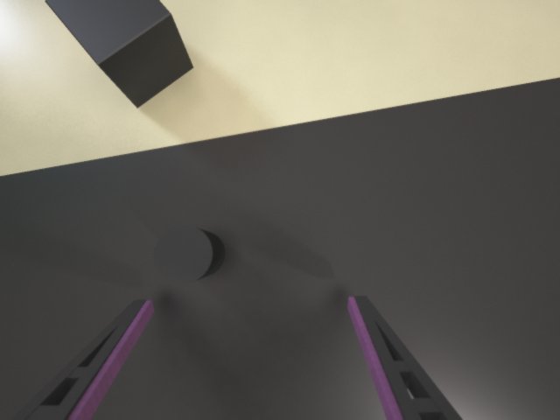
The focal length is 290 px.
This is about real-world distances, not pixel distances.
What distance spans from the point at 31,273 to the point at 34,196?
30 mm

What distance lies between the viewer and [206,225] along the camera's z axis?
116 millimetres

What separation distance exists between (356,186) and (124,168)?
9.5cm

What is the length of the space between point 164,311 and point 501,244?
0.447ft

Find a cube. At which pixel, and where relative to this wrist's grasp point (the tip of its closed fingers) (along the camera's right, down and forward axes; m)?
[128,42], offset (-0.039, -0.087, -0.007)

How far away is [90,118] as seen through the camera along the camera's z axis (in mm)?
121

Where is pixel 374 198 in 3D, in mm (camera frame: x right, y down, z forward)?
(39, -5, 120)

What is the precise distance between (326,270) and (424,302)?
4.0cm

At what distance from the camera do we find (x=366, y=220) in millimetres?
119

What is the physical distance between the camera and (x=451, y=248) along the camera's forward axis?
11.8cm

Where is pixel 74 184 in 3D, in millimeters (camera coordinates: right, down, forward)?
(-82, -10, 117)

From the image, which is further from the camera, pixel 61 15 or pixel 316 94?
pixel 316 94

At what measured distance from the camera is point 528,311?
115 mm

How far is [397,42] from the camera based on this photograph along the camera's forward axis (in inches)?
5.16

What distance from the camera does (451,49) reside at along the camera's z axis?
132 millimetres

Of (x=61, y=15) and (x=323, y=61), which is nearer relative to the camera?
(x=61, y=15)

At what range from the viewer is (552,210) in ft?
0.399
